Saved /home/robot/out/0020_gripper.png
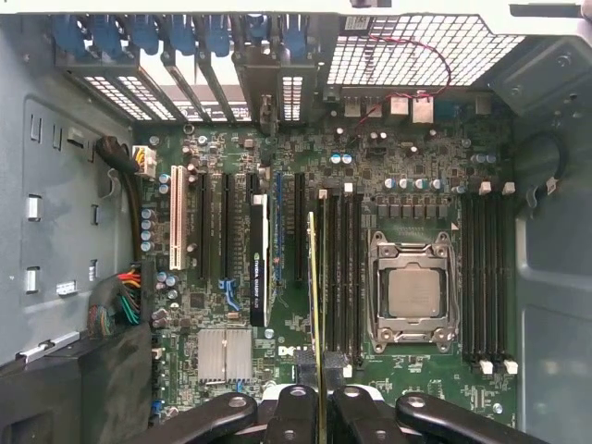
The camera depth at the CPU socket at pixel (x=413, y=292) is 30.7cm.
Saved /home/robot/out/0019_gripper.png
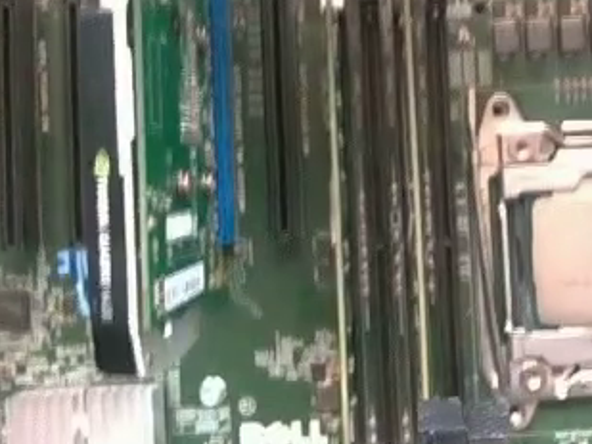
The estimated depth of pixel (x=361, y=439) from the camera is 23.7cm.
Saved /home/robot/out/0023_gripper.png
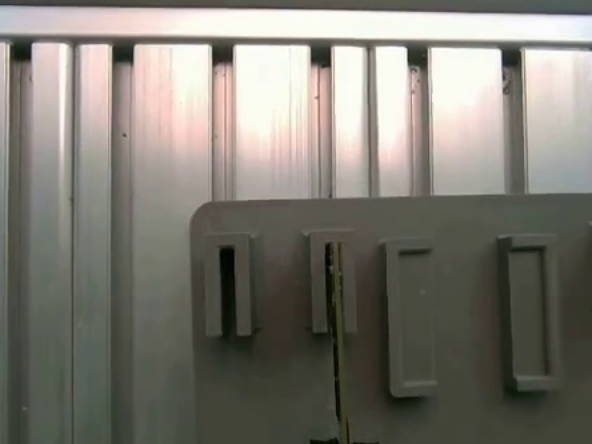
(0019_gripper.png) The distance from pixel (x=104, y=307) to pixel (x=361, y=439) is 9.8cm.
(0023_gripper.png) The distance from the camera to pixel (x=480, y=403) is 19.9cm.
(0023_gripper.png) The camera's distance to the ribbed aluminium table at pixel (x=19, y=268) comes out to 21.0cm.
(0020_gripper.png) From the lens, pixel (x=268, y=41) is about 20.7cm away.
